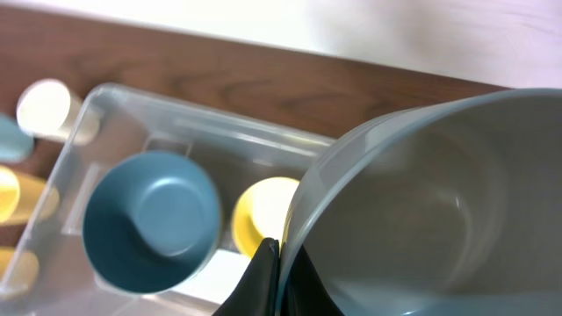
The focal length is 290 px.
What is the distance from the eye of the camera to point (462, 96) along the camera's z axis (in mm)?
460

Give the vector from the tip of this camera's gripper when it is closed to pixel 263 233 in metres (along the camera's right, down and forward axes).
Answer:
(-0.021, 0.077, 0.322)

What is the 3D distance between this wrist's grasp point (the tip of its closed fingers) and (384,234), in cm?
6.4

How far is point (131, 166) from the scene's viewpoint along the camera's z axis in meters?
0.373

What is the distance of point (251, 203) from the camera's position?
40.0 centimetres

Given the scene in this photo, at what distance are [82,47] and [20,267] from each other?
40.0 centimetres

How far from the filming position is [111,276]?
1.118 feet

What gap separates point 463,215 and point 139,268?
0.377 m

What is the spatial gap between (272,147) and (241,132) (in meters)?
0.058

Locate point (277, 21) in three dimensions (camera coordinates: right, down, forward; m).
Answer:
(-0.001, -0.208, 0.436)

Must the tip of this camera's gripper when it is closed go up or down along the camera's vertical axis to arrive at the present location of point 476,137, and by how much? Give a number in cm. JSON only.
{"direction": "up", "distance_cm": 4.3}

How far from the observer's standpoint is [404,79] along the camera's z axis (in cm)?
47.4

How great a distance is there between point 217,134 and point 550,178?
350 mm

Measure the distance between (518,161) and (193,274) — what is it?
0.320 meters

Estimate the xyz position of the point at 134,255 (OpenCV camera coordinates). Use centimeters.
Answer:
(-19.6, 13.5, 38.6)

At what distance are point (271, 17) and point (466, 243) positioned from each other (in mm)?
403

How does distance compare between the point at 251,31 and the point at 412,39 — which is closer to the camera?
the point at 412,39

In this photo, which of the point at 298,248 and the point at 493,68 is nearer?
the point at 298,248

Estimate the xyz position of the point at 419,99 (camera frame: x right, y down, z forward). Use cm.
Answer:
(23.0, -9.3, 46.3)

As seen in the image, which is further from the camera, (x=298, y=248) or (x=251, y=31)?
(x=251, y=31)

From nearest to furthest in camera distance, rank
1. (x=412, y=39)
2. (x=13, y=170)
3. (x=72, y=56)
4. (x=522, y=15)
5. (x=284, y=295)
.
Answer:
(x=284, y=295) < (x=522, y=15) < (x=412, y=39) < (x=13, y=170) < (x=72, y=56)

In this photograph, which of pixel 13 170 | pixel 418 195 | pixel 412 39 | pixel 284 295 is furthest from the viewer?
pixel 13 170

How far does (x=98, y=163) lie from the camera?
366mm

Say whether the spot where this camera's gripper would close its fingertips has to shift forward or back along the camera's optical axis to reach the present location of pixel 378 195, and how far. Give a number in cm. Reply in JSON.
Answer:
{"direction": "forward", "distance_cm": 3.6}

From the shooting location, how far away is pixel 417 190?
0.436ft

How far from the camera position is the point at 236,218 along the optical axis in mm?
390

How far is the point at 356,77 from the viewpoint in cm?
48.0
